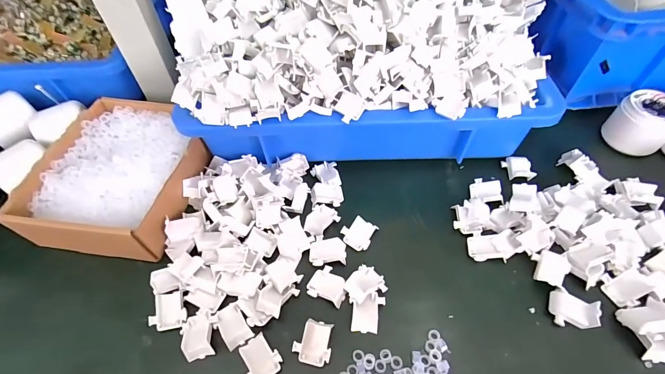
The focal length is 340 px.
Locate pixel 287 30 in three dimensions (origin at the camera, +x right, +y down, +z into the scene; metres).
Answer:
(-0.043, -0.147, 0.316)

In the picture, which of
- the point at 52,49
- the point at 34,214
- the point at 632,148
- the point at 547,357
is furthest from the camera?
the point at 52,49

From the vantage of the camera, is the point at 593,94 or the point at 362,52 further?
the point at 593,94

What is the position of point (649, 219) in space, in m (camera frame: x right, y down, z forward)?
(0.297, 0.030, 0.315)

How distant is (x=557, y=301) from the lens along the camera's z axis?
0.280 meters

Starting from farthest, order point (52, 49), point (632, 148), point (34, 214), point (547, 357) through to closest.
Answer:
point (52, 49) > point (632, 148) > point (34, 214) > point (547, 357)

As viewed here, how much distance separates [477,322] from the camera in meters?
0.281

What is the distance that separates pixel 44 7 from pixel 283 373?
67.6 centimetres

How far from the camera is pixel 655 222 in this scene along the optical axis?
0.308m

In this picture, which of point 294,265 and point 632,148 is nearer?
point 294,265

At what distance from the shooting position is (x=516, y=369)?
0.844 feet

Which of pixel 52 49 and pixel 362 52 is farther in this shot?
pixel 52 49

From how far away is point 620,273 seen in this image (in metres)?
0.291

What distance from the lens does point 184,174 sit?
34.4 cm

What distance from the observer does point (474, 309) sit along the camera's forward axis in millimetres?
288

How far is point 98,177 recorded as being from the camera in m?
0.331

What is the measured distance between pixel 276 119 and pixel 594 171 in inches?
13.04

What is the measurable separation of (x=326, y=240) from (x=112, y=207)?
20.2 centimetres

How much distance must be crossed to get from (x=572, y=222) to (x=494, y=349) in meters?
0.142

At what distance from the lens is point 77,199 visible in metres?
0.316

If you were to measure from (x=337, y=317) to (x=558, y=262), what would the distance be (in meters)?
0.199

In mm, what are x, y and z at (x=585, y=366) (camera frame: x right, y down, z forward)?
(196, 139, 260)
